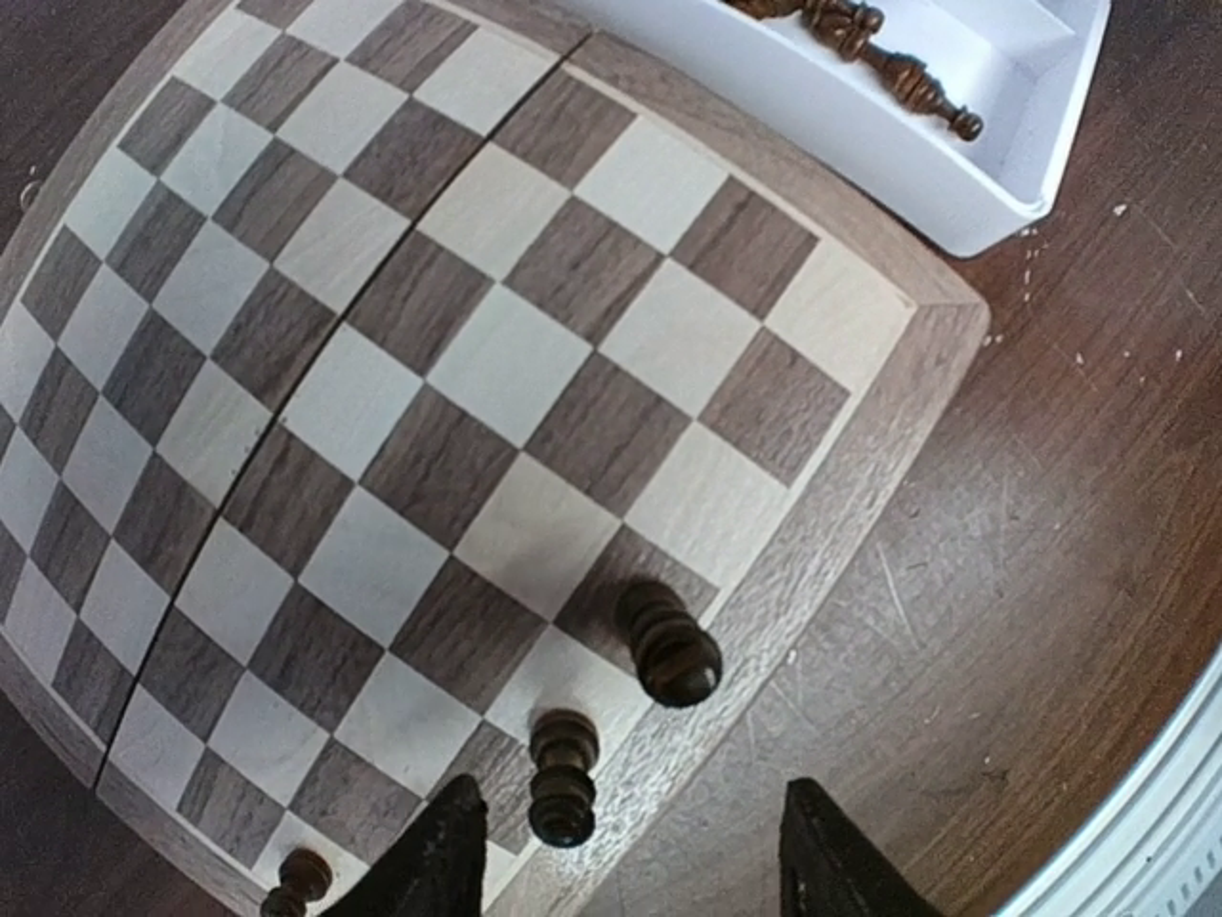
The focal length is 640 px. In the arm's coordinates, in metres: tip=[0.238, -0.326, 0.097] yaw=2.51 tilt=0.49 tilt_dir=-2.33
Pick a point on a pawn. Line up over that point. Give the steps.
Pawn: pixel (562, 740)
Where the gripper would land: (618, 703)
Error right in the picture ≈ -0.014 m
Error up in the picture ≈ -0.005 m
Picture right, in the arm's axes = (cos(yaw), sin(yaw)) = (cos(2.51), sin(2.51)) = (-0.807, 0.590)
Picture up, in the arm's axes = (-sin(yaw), cos(yaw)) = (-0.590, -0.807)
Move = error right × picture right + error up × picture up = -0.014 × (-0.807, 0.590) + (-0.005) × (-0.590, -0.807) = (0.014, -0.004) m
New position = tip + move = (0.238, -0.326) + (0.014, -0.004) = (0.252, -0.330) m
Distance to move = √(0.014² + (-0.004)²) = 0.015 m
Already lined up (within 0.02 m)? 0.015 < 0.02, so yes
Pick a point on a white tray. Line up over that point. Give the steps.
White tray: pixel (1012, 58)
Where the gripper would land: (618, 703)
Error right in the picture ≈ 0.155 m
Error up in the picture ≈ 0.225 m
Picture right, in the arm's axes = (cos(yaw), sin(yaw)) = (cos(2.51), sin(2.51)) = (-0.807, 0.590)
Picture up, in the arm's axes = (-sin(yaw), cos(yaw)) = (-0.590, -0.807)
Move = error right × picture right + error up × picture up = 0.155 × (-0.807, 0.590) + 0.225 × (-0.590, -0.807) = (-0.258, -0.090) m
New position = tip + move = (0.238, -0.326) + (-0.258, -0.090) = (-0.020, -0.416) m
Distance to move = √((-0.258)² + (-0.090)²) = 0.273 m
Already lined up (within 0.02 m)? 0.273 ≥ 0.02, so no
